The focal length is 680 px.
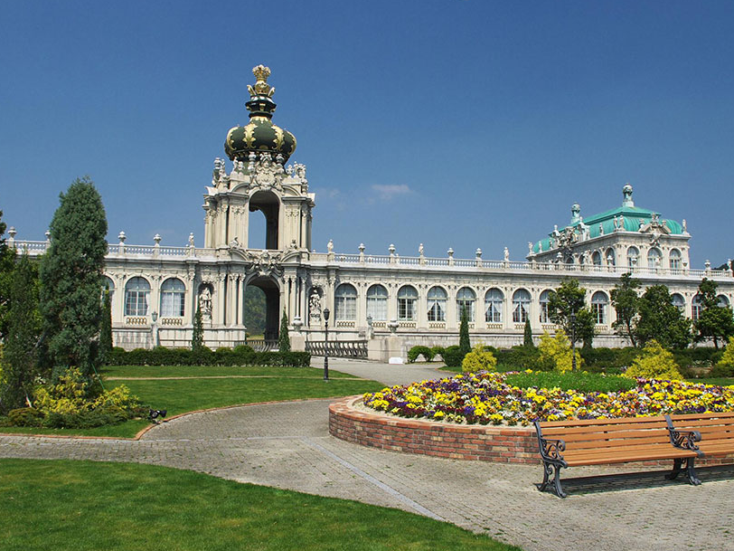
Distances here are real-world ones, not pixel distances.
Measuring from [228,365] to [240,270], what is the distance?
18.2m

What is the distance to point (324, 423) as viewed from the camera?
57.6 feet

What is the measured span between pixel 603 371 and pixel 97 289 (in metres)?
24.3

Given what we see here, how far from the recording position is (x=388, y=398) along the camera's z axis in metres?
15.4

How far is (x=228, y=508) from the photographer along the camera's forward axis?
9160mm

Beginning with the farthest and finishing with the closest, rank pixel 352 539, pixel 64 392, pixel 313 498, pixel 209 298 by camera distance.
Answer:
pixel 209 298 → pixel 64 392 → pixel 313 498 → pixel 352 539

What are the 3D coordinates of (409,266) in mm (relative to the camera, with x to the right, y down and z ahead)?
(3920, -823, 61890)

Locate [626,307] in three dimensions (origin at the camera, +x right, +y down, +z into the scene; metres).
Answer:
(22.27, 2.71, 57.89)

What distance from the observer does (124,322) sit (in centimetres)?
5393

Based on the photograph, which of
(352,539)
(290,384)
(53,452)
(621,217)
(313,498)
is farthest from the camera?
(621,217)

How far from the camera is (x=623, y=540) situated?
26.2 ft

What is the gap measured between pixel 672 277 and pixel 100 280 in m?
63.0

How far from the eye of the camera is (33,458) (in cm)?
1282

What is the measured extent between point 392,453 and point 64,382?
9652 millimetres

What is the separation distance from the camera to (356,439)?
14.3 meters

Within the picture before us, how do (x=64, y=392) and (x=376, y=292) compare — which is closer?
(x=64, y=392)

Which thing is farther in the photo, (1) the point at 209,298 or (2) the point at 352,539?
(1) the point at 209,298

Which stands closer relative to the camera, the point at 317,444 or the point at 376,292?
the point at 317,444

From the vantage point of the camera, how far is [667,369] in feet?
82.7

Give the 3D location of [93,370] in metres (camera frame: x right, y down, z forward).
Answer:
(-7.50, 2.61, 18.91)

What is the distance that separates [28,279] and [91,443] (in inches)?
214

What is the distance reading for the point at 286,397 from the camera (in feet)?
77.9

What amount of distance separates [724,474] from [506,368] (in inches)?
846
